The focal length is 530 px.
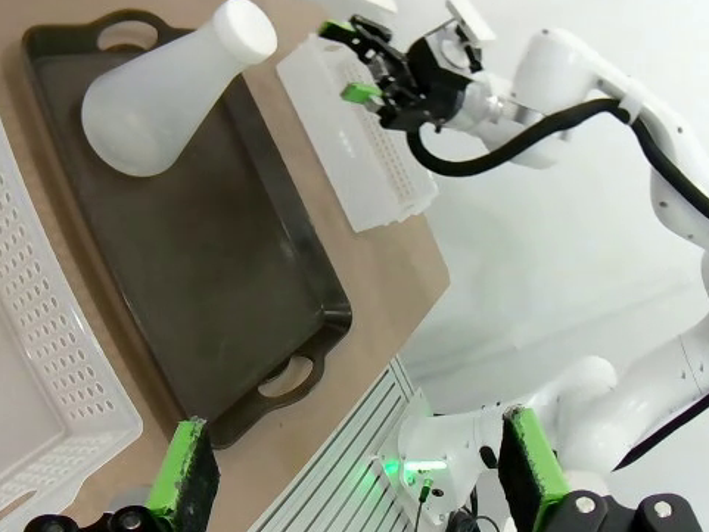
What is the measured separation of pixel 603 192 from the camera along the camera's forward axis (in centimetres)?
146.7

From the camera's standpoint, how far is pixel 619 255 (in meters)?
1.51

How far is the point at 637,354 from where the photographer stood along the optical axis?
1567 millimetres

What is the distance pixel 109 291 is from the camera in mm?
395

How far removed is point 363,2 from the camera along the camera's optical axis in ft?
4.20

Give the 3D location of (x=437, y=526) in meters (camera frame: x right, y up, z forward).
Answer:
(0.165, -0.513, 0.962)

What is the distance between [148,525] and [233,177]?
1.650 ft

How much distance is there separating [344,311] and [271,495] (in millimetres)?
233

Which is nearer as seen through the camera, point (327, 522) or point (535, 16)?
point (327, 522)

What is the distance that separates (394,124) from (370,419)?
21.58 inches

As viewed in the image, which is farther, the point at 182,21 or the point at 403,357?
the point at 403,357

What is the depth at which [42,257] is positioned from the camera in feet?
0.92

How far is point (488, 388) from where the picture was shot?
72.09 inches

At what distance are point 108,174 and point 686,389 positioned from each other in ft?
2.58

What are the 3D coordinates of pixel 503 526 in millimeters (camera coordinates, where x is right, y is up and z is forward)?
(357, -618, 1137)

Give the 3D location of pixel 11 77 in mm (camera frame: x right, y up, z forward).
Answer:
(-284, 158, 361)

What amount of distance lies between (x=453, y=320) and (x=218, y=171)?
4.516 feet

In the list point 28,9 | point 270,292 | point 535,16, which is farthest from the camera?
point 535,16

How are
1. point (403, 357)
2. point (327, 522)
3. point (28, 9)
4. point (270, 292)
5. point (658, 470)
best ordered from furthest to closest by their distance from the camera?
point (403, 357) > point (658, 470) > point (327, 522) > point (270, 292) > point (28, 9)

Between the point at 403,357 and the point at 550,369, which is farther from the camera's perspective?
the point at 403,357

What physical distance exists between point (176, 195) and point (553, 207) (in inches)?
51.90

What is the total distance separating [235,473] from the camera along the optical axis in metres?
0.44

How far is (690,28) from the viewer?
1.20 metres
